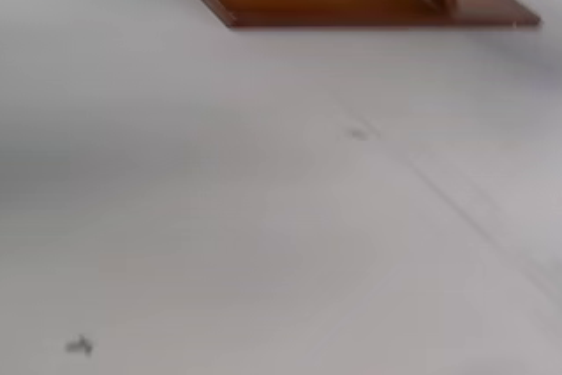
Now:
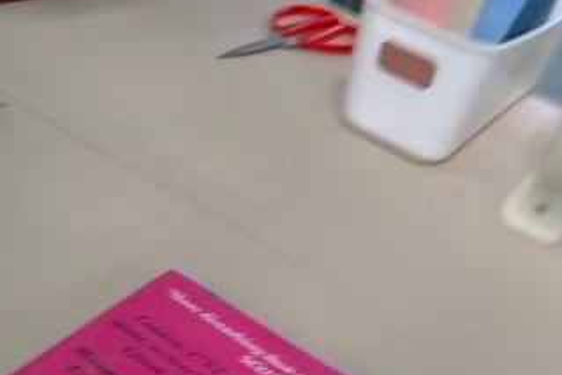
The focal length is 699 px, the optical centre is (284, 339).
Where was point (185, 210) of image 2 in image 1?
[548, 305]
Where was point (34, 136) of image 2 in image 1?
[396, 181]
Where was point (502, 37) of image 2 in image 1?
out of view
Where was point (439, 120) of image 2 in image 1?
out of view
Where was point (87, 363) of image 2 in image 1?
out of view
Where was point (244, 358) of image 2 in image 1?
out of view
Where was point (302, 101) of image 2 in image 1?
out of view
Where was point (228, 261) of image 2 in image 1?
out of view
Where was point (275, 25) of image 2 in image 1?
out of view
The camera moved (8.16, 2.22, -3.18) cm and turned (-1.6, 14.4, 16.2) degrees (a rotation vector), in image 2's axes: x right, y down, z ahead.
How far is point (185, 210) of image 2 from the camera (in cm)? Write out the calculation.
Match in image 1: (548, 305)
Lens distortion: small
With the camera's turn undone = (548, 305) rotated by (1.6, -14.4, -16.2) degrees = (343, 243)
Shift in x = 343 - 185 = 158 px
Pixels from centre = 343 - 284 = 59 px
Depth = (focal length · move right - pixels from centre · move ahead) / shift = (699 · 8.16 - 59 · (-3.18)) / 158 = (5703.84 - (-187.62)) / 158 = 5891.46 / 158 = 37.3 cm
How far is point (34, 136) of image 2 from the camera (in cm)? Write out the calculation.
Match in image 1: (396, 181)
Lens distortion: small
With the camera's turn undone = (396, 181) rotated by (1.6, -14.4, -16.2) degrees = (170, 160)
Shift in x = 170 - 34 = 136 px
Pixels from centre = 170 - 284 = -114 px
Depth = (focal length · move right - pixels from centre · move ahead) / shift = (699 · 8.16 - (-114) · (-3.18)) / 136 = (5703.84 - 362.52) / 136 = 5341.32 / 136 = 39.3 cm
